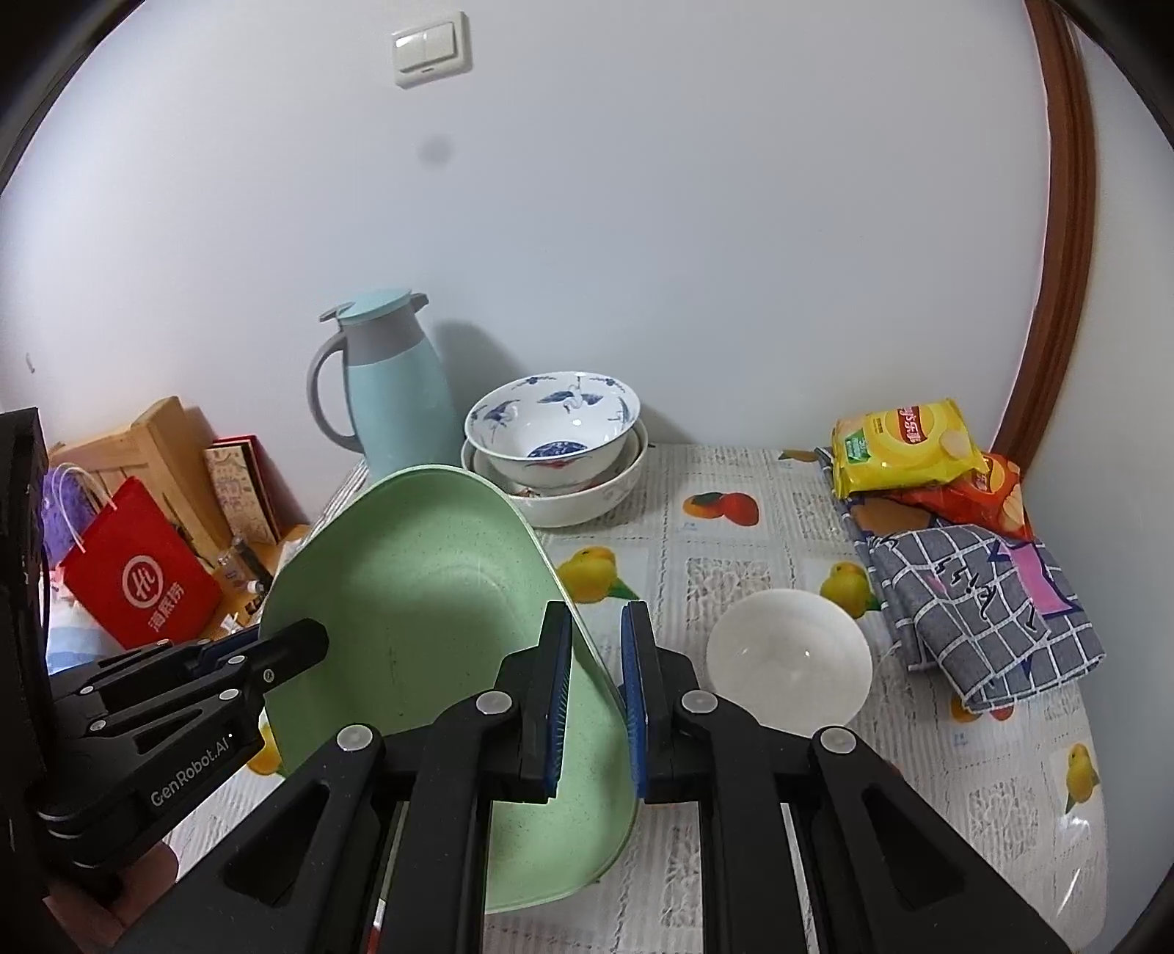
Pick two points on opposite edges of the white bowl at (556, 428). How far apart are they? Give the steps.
Actual size ~ 17.1 cm
Edge pixels: (464, 430), (629, 430)
Size in pixels = 629 - 464 = 165 px
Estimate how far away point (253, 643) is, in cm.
12.4
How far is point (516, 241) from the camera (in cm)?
43.3
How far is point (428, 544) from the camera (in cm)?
14.4
